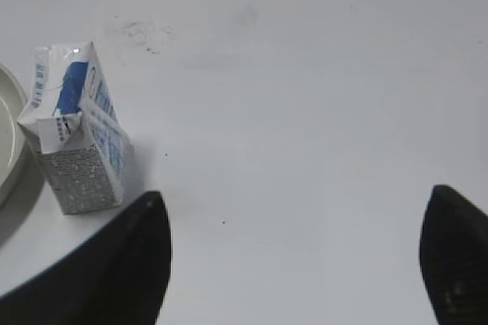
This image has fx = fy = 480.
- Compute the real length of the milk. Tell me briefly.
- Best guess, 11.9 centimetres.
